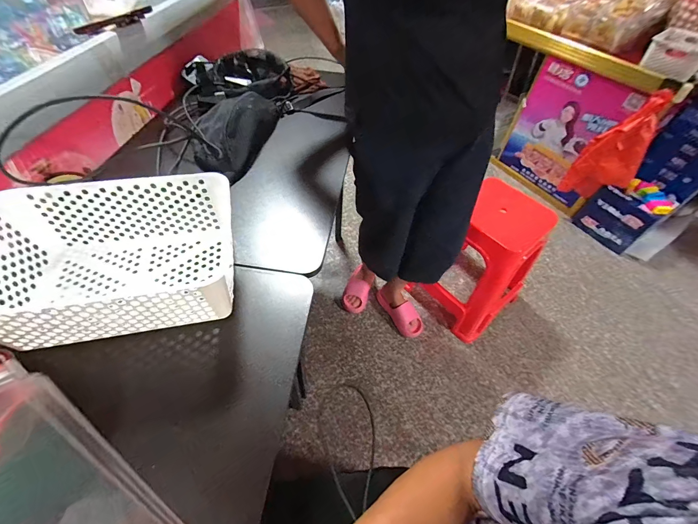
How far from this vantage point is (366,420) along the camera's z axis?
1.05m

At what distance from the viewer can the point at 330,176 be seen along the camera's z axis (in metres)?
0.72

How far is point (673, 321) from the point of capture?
141.1cm

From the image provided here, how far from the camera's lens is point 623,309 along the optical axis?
56.24 inches

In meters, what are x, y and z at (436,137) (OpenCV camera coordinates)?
(0.201, -0.284, 0.719)

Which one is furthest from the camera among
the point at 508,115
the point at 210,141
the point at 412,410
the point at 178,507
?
the point at 508,115

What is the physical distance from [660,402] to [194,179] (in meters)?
1.66

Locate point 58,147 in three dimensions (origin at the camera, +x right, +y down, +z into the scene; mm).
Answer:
(-523, -205, 568)

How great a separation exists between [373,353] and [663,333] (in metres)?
1.26

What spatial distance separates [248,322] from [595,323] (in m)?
1.51

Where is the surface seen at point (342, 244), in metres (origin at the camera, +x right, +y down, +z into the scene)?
(-0.032, -0.087, 1.529)

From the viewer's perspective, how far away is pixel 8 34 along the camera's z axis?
2.915 ft

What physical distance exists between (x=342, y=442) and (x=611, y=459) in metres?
0.94

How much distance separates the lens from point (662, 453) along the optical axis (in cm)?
18.1

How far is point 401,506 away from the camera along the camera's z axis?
31.3 centimetres

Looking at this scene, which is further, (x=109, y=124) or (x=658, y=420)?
(x=658, y=420)

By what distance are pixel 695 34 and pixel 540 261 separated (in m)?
0.93

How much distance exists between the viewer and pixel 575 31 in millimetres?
1406

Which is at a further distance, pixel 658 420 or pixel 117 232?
pixel 658 420

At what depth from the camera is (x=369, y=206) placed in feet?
2.87

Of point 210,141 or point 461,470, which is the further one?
point 210,141

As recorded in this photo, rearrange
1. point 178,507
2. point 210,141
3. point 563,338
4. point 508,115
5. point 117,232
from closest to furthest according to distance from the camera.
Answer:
point 178,507 → point 117,232 → point 210,141 → point 563,338 → point 508,115

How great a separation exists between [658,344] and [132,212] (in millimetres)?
1862
